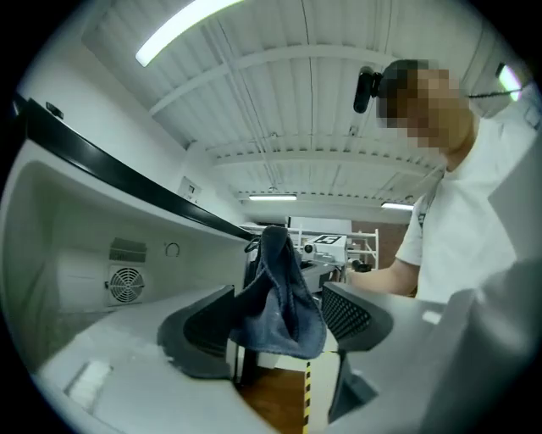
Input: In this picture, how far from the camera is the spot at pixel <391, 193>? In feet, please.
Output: 8.4 feet.
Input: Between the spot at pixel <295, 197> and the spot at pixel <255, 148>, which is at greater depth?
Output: The spot at pixel <295, 197>.
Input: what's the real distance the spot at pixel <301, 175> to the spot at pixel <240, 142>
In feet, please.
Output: 4.7 feet.
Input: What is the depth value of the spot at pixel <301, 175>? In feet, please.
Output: 8.8 feet.
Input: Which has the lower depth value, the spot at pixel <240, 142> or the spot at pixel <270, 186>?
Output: The spot at pixel <240, 142>.
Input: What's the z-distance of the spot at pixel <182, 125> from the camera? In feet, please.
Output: 5.1 feet.
